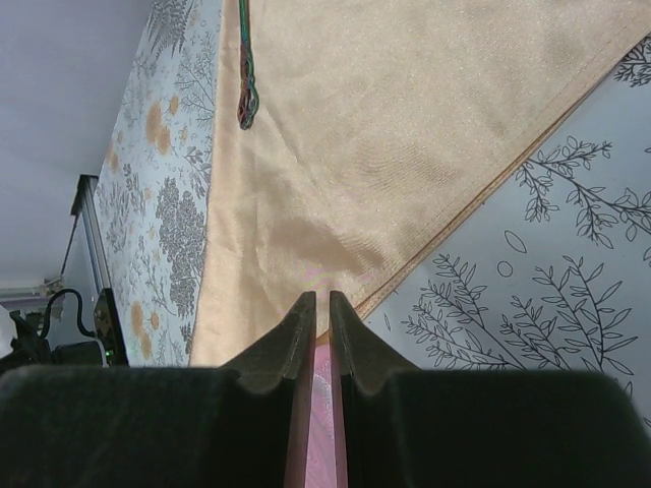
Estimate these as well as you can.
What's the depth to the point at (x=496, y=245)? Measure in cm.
About 15.9 centimetres.
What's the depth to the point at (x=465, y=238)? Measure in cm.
About 16.9 centimetres.
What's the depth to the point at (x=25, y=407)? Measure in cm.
About 3.2 centimetres.
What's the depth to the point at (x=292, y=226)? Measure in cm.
About 25.0 centimetres.
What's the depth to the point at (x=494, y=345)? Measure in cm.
About 15.8 centimetres.
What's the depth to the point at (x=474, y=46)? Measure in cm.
About 16.6 centimetres.
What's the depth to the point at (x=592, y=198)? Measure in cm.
About 13.5 centimetres.
